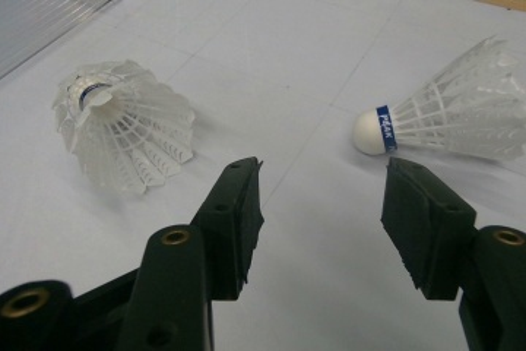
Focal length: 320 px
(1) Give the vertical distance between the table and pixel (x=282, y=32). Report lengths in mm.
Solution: 0 mm
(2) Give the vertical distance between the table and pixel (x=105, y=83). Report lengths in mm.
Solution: 47 mm
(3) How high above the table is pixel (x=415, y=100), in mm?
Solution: 34 mm
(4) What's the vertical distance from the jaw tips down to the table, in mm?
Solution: 60 mm
